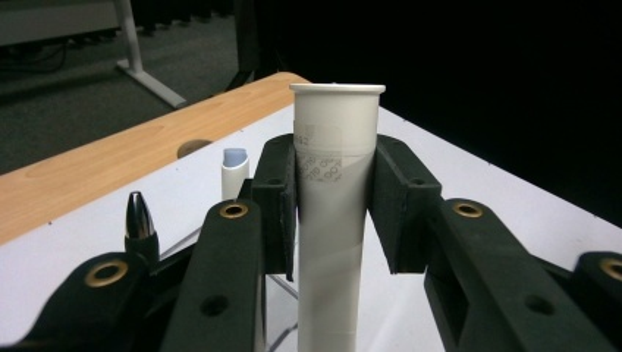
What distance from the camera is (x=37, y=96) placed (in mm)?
1395

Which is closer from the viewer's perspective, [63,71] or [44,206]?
[44,206]

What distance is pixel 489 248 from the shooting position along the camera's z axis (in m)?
0.063

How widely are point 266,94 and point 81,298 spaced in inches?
17.92

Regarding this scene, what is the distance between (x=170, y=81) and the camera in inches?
65.77

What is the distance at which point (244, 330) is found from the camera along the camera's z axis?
0.047 meters

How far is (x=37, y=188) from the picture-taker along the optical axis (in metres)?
0.291

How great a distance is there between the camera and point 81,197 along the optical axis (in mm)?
292

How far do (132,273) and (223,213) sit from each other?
0.072 feet

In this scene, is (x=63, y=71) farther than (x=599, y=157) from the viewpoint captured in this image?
Yes

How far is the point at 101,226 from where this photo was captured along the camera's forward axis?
25.5 cm

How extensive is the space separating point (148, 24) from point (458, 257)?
244.7cm

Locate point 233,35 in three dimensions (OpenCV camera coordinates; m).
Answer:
(-0.545, -0.995, 2.247)

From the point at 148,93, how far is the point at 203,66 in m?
0.412

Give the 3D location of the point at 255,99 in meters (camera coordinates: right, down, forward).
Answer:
(-0.081, -0.114, 0.470)

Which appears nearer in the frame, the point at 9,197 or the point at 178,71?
the point at 9,197

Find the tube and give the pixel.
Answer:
(333, 242)

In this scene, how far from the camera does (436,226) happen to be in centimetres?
7.7
